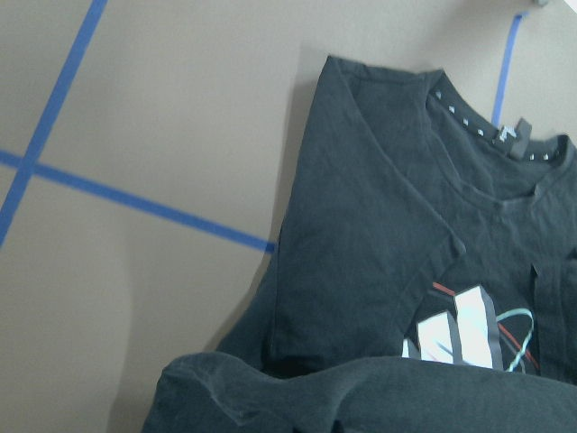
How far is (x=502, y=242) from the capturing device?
1.449 ft

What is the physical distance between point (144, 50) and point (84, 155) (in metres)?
0.099

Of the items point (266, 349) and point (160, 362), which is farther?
point (266, 349)

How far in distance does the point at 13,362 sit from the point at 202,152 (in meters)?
0.206

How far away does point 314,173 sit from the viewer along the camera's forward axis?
376mm

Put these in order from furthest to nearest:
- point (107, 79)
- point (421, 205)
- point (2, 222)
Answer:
point (421, 205)
point (107, 79)
point (2, 222)

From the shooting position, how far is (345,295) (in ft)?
1.226

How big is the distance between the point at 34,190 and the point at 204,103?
14.6cm

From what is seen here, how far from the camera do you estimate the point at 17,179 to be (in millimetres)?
303

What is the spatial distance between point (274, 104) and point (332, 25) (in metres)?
0.102

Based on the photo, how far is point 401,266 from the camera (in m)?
0.398

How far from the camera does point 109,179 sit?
324mm

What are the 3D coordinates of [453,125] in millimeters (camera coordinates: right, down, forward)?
(171, -96, 434)

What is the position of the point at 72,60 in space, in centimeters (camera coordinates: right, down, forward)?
(-16.7, -12.2, 32.3)

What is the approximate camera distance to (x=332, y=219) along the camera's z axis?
37.8 cm

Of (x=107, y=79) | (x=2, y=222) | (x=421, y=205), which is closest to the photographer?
(x=2, y=222)

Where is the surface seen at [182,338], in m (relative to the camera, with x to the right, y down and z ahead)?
(-0.083, 0.094, 0.328)

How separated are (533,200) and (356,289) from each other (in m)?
0.238

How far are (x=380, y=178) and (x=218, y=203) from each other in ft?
0.510

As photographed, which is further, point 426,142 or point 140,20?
point 426,142

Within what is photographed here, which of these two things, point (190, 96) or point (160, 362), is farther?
point (190, 96)

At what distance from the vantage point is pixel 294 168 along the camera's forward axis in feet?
1.229

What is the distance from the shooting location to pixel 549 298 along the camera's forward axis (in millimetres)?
456
